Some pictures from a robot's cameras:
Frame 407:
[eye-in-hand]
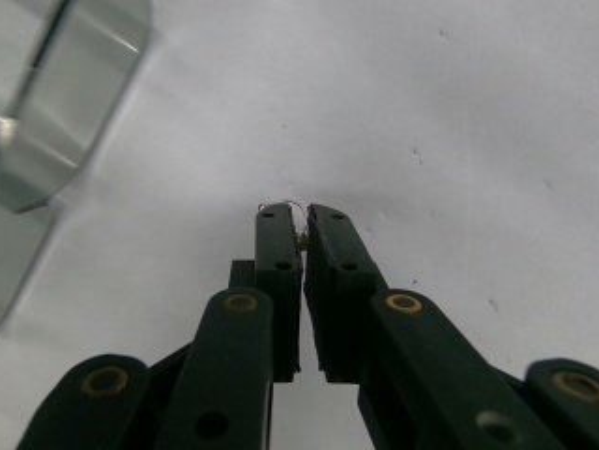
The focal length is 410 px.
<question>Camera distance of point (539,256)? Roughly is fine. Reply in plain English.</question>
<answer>About 13cm.</answer>
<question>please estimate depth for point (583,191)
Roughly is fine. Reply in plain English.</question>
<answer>13cm.</answer>
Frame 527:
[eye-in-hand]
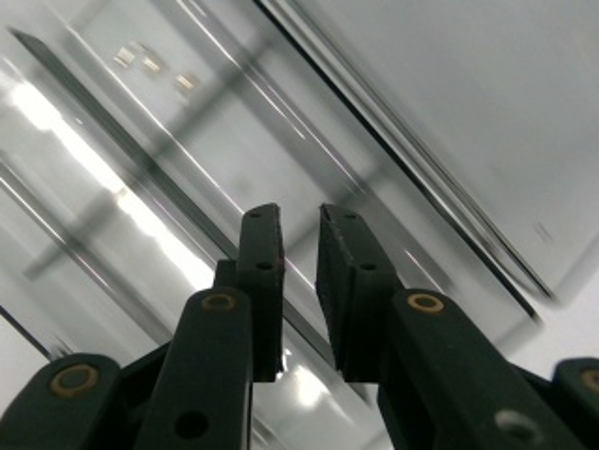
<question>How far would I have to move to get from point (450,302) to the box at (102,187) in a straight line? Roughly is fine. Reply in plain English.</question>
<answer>Around 14cm.</answer>
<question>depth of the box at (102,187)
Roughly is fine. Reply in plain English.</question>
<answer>Looks like 16cm.</answer>
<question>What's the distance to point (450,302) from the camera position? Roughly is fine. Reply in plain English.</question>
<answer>7cm.</answer>
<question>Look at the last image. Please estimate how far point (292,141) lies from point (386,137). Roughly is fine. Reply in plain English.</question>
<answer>I get 4cm.</answer>
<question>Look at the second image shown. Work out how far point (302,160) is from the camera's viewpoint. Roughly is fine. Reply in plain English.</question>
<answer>Depth: 16cm.</answer>
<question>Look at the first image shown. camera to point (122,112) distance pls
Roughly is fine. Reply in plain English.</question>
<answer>I'd estimate 11cm.</answer>
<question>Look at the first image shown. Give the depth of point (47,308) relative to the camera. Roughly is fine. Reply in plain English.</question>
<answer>13cm from the camera.</answer>
